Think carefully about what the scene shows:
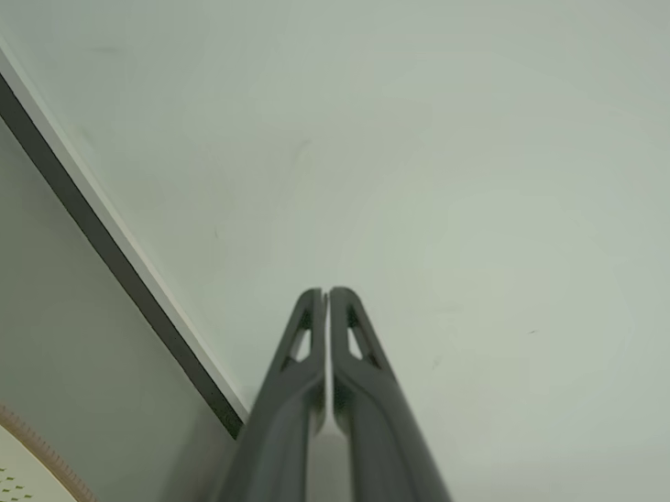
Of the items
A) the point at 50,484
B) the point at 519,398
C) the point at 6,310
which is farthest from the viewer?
the point at 519,398

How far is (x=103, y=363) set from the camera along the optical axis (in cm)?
64.6

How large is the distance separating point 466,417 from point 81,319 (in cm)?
67.6

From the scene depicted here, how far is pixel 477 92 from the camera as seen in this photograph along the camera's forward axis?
557 millimetres

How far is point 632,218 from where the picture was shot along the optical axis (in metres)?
0.619

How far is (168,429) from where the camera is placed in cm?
73.3

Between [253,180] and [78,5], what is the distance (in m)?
0.300

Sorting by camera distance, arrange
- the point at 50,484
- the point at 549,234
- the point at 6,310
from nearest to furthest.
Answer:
the point at 50,484 < the point at 6,310 < the point at 549,234

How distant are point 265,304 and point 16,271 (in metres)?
0.354

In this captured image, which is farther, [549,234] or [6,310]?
[549,234]

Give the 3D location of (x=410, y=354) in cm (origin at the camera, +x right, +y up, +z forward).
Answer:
(12.6, -17.7, 76.1)

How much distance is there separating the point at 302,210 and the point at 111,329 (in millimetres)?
356

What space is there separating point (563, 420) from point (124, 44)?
0.917 meters

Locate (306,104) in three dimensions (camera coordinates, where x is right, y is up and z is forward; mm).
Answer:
(-37, 186, 576)

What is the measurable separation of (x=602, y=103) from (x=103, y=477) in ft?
2.658

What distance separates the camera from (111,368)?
66.0cm

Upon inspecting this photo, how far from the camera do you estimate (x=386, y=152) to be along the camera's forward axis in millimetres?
599

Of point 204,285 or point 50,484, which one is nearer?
point 50,484

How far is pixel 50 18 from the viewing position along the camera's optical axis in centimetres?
54.2

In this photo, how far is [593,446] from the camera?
2.738ft

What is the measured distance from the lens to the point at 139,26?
1.775ft

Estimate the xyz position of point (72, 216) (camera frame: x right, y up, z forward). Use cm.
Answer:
(-40.6, 5.4, 67.2)
